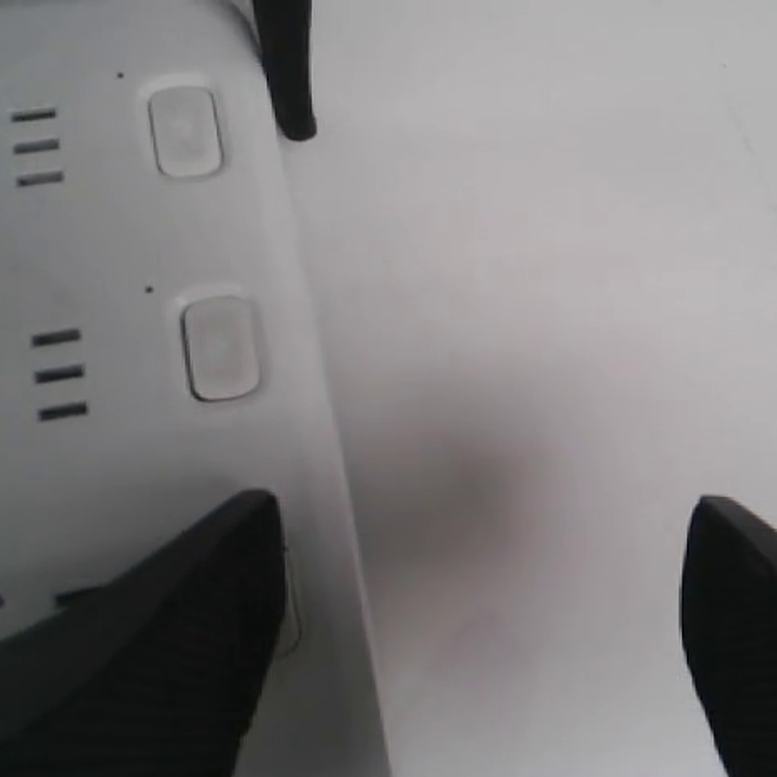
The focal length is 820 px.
- the switch at (217, 324) vert. offset from the gripper axis, wrist cam: Up: 3 cm.
- the switch at (217, 324) lateral side vs the fingertips: Left.
- camera depth of the switch at (217, 324): 14 cm.
